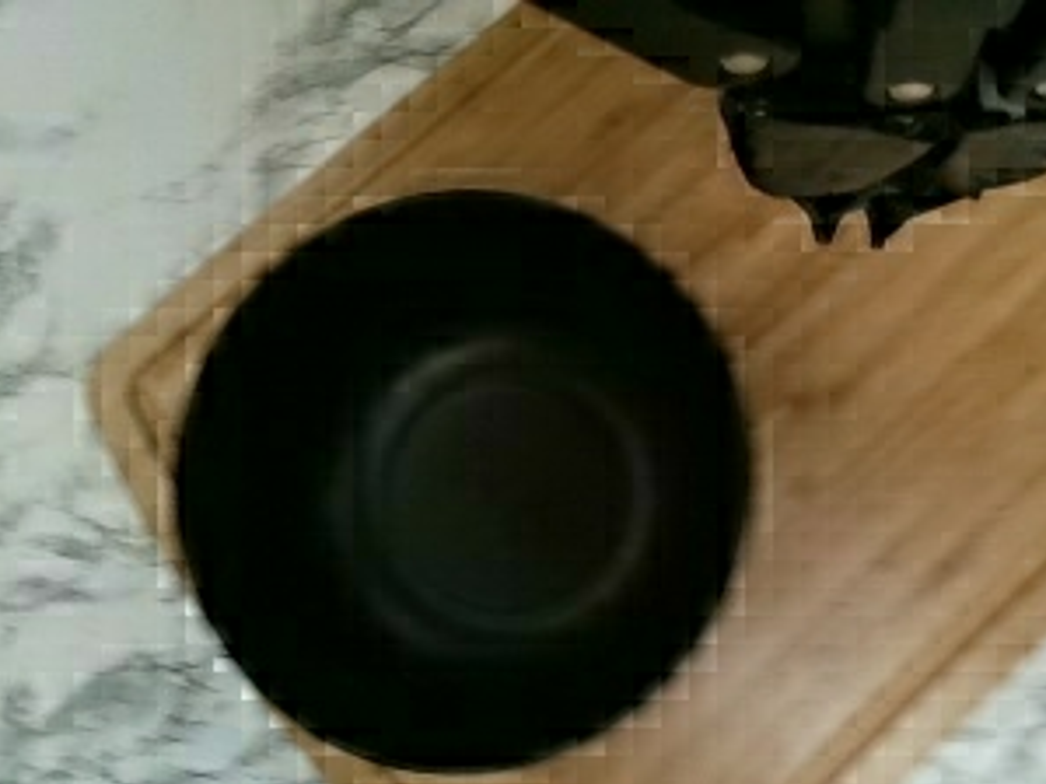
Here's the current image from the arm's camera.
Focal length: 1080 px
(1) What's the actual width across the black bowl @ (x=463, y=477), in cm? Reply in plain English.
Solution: About 16.4 cm.
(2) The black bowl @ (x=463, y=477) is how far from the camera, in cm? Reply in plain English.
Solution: Maybe 37.6 cm.
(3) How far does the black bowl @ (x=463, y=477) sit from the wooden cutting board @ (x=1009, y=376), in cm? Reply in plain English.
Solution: 19.2 cm
